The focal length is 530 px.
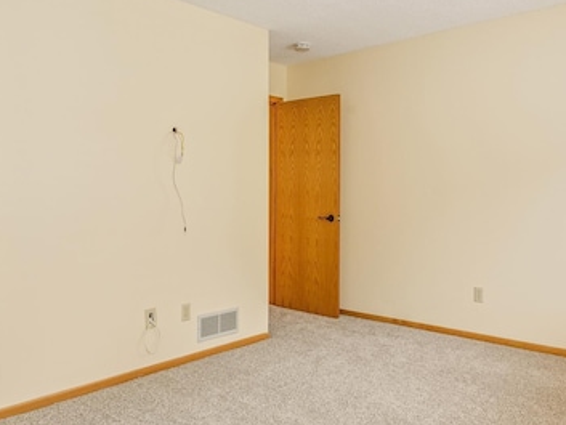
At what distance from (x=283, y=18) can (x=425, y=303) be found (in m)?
2.57

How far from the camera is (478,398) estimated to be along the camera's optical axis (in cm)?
301

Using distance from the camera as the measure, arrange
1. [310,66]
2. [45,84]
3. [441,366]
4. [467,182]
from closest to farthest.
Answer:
1. [45,84]
2. [441,366]
3. [467,182]
4. [310,66]

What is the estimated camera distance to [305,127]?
5.03 meters

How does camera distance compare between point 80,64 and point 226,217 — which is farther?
point 226,217

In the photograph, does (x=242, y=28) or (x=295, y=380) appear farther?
(x=242, y=28)

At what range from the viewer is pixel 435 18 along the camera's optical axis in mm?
4014

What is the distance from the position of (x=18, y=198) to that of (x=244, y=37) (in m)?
2.10

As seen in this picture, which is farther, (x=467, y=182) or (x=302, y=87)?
(x=302, y=87)

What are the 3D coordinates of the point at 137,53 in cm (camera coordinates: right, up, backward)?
(-91, 99, -329)

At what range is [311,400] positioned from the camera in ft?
9.76

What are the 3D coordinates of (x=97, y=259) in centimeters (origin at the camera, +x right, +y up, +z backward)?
(-109, -27, -311)

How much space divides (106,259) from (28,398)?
2.77 feet

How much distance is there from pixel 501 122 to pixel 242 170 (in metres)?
1.99

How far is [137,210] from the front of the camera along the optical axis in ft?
10.9

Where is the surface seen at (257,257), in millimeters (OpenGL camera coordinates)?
(-204, -351, -4200)

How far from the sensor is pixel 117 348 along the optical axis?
3.23 metres

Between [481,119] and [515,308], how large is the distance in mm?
1457

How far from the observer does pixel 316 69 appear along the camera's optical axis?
523 cm

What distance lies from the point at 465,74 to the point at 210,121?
205 centimetres

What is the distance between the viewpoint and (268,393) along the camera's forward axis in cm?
307

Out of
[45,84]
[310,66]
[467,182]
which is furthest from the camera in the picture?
[310,66]

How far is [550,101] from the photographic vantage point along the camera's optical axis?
3820mm
